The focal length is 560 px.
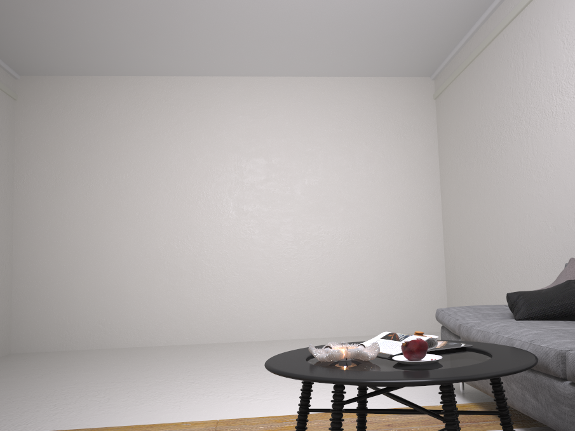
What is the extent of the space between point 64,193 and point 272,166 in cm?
243

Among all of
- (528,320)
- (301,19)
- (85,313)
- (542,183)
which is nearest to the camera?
(528,320)

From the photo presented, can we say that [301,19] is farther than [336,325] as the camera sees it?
No

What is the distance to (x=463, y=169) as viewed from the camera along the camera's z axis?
614 cm

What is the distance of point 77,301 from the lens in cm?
661

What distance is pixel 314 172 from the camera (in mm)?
6898

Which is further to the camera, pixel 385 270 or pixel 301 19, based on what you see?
pixel 385 270

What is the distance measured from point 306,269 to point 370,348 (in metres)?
4.78

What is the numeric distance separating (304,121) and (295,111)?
167 millimetres

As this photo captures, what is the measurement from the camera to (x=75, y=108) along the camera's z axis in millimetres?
6849

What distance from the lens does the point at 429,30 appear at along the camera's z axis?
18.8 feet

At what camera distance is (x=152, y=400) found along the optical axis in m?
3.61

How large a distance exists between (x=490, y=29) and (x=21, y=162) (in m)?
5.36

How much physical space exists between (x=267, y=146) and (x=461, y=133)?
2.30 metres

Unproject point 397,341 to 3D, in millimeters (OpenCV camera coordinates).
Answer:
(427, 489, 2161)

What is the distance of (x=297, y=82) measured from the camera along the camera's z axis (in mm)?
7013

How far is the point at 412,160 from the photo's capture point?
6972mm

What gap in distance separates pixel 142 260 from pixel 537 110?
4.55 m

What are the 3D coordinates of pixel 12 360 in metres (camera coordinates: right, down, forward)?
(-2.77, 1.47, 5.87)

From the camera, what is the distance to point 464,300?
621cm

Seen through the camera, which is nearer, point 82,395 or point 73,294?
point 82,395

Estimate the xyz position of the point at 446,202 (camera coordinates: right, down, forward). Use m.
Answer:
(1.93, -0.15, 6.74)

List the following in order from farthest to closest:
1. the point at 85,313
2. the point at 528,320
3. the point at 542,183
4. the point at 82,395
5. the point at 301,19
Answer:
the point at 85,313 → the point at 301,19 → the point at 542,183 → the point at 82,395 → the point at 528,320
